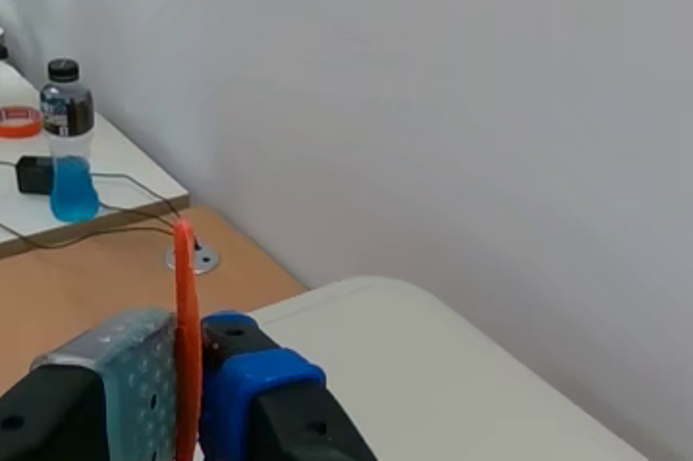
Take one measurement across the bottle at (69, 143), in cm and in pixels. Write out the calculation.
True size ≈ 22.5 cm
Endpoints: (65, 60), (74, 221)
Apparent size = √((74 - 65)² + (221 - 60)²) = 161 px
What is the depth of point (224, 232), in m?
1.099
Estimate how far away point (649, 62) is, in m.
0.562
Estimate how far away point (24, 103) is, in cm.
135.6
